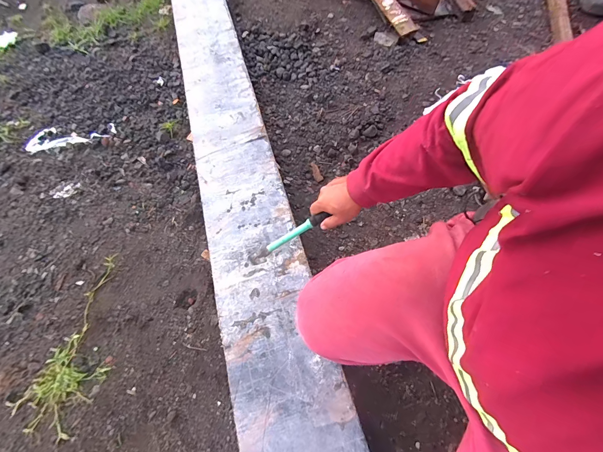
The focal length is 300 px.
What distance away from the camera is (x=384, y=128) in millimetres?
1026

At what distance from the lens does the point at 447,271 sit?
41.2 centimetres

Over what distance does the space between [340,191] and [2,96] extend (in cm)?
154.4

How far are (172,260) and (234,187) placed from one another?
0.938 ft

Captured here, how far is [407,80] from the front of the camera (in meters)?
1.092

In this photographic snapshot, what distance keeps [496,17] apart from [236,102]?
3.645 ft

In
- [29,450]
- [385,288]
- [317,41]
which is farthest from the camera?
[317,41]

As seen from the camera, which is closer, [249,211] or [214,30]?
[249,211]

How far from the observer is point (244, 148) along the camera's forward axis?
3.180ft

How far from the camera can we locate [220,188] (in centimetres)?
91.4

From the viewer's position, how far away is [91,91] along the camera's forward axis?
1211mm

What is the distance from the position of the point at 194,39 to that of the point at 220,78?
0.274 metres

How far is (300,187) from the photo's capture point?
0.970 metres

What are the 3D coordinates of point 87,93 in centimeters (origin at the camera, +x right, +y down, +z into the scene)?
(-87.2, -54.0, 120.7)

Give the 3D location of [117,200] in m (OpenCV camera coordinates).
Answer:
(-0.609, -0.083, 0.984)

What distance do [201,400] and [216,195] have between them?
0.549m

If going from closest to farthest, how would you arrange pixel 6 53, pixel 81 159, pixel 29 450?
pixel 29 450
pixel 81 159
pixel 6 53

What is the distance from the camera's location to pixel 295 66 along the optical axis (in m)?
1.198

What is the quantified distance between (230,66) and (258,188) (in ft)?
1.926

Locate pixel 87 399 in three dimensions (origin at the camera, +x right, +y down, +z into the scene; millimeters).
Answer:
(-521, 421, 721)

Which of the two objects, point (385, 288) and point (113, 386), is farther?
point (113, 386)

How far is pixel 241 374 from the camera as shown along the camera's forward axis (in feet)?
2.221

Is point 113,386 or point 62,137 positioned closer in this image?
point 113,386
